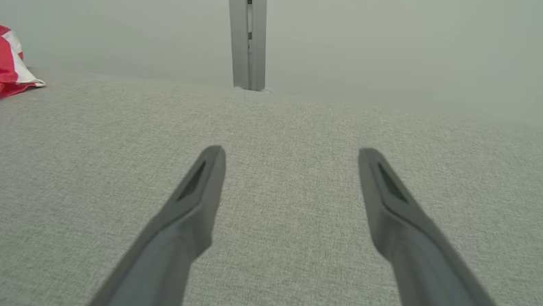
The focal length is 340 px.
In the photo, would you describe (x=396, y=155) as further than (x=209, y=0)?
No

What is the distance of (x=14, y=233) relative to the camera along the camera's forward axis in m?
0.247

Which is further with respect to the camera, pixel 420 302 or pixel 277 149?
pixel 277 149

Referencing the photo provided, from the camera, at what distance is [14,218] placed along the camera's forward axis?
25.8cm

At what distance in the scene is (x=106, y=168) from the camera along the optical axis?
0.304 meters

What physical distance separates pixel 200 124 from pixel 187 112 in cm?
3.4

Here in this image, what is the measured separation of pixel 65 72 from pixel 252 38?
0.371 m

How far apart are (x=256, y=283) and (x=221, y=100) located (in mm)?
269

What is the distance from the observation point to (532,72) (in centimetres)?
65.6

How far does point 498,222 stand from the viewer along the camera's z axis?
0.269m

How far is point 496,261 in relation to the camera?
238mm

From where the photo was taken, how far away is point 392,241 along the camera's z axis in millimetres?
81

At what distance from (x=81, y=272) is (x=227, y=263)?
9.4cm

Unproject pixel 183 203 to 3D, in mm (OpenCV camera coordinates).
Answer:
(-22, 13, 87)

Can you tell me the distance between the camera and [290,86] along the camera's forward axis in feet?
2.515

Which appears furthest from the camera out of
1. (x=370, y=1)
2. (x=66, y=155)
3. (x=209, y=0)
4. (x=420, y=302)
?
(x=209, y=0)

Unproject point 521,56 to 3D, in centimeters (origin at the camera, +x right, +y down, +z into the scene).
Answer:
(50.4, -19.4, 64.3)

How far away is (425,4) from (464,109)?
0.252 meters

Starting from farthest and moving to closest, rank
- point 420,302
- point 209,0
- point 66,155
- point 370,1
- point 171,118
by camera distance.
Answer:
point 209,0, point 370,1, point 171,118, point 66,155, point 420,302

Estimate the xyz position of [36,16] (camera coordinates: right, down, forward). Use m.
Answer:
(-0.564, -0.326, 0.783)

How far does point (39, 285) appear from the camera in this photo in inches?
8.57

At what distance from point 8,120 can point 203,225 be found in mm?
398

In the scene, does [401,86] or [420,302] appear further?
[401,86]
